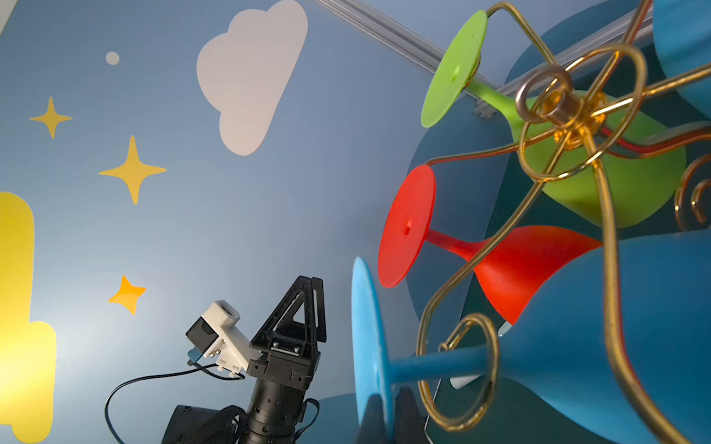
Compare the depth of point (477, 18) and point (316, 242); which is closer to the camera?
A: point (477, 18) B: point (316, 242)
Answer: A
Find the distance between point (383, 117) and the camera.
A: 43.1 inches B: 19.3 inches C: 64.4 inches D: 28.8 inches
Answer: D
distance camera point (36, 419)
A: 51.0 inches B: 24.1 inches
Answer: B
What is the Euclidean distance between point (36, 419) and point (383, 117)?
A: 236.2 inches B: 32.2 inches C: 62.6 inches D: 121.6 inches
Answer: B
